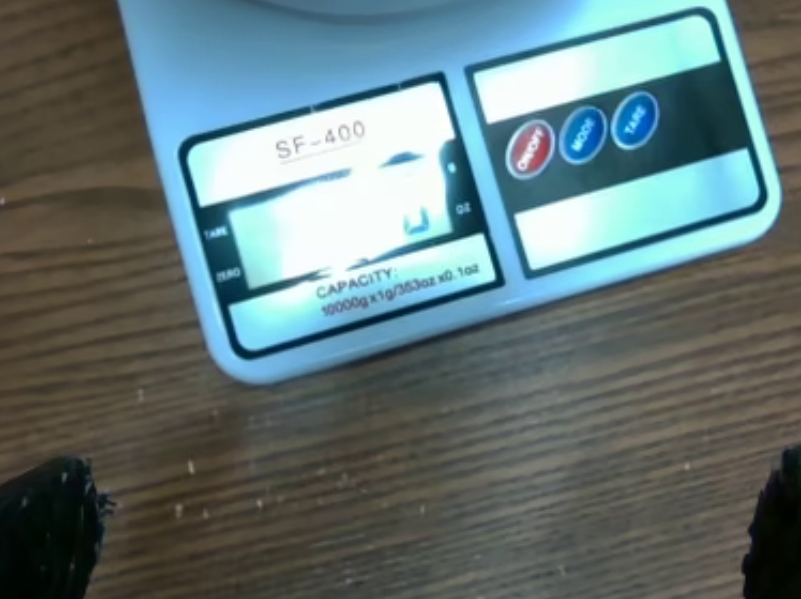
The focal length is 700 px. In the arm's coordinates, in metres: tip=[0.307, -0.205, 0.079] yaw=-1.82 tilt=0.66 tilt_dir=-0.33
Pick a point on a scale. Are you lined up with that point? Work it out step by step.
Scale: at (459, 137)
Spot straight below the gripper: (414, 453)
Error right in the image ≈ 0.009 m
Error up in the image ≈ 0.079 m
Image right, in the arm's axes = (cos(yaw), sin(yaw)) = (cos(-1.82), sin(-1.82)) = (-0.247, -0.969)
Image up, in the arm's axes = (-sin(yaw), cos(yaw)) = (0.969, -0.247)
Move = error right × image right + error up × image up = 0.009 × (-0.247, -0.969) + 0.079 × (0.969, -0.247) = (0.074, -0.028) m
Target = tip + move = (0.307, -0.205) + (0.074, -0.028) = (0.381, -0.233) m
Length of the move = √(0.074² + (-0.028)²) = 0.079 m
Lined up (within 0.02 m)? 0.079 ≥ 0.02, so no
